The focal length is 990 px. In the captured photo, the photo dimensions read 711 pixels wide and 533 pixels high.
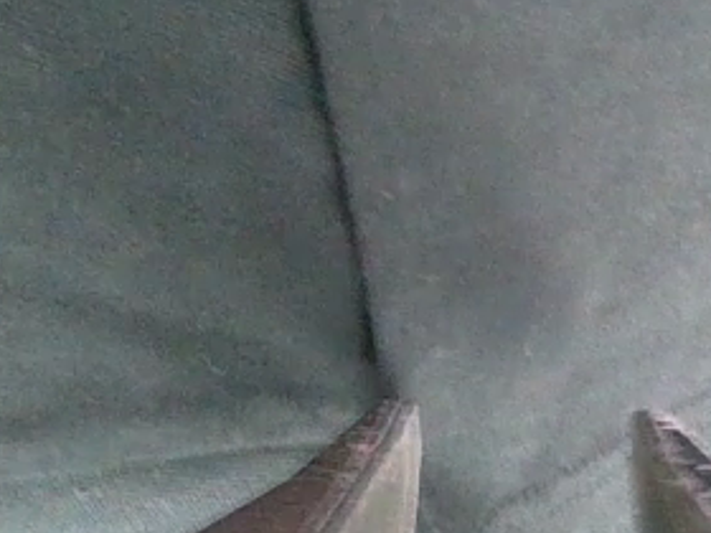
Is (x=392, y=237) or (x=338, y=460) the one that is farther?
(x=392, y=237)

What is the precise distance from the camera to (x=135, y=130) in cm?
12.8

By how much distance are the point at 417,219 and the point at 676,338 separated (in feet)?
0.194

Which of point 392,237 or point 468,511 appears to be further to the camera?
point 468,511

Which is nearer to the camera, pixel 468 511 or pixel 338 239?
pixel 338 239

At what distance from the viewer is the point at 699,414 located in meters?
0.186

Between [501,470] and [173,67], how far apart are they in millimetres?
95

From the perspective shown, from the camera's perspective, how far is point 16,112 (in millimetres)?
122

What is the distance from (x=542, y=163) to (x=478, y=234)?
1.4cm

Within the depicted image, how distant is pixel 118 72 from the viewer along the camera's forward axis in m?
0.123

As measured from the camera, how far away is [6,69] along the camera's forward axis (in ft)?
0.392

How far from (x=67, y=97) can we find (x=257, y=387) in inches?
2.06

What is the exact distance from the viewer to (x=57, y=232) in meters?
0.132

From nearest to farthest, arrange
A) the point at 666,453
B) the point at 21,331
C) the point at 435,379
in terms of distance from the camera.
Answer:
the point at 666,453
the point at 21,331
the point at 435,379

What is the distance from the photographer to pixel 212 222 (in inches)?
5.42

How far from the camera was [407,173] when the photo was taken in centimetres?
14.0

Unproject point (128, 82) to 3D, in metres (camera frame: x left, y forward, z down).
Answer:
(0.026, 0.125, -0.022)

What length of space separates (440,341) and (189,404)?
0.128ft

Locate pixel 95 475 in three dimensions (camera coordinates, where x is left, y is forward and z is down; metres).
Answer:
(0.038, 0.153, 0.031)

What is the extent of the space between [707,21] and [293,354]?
0.262ft

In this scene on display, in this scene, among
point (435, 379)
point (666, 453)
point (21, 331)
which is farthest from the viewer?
point (435, 379)

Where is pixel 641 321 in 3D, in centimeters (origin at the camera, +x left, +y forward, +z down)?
(-5.0, 16.8, 0.9)

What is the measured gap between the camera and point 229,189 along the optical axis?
0.446 feet
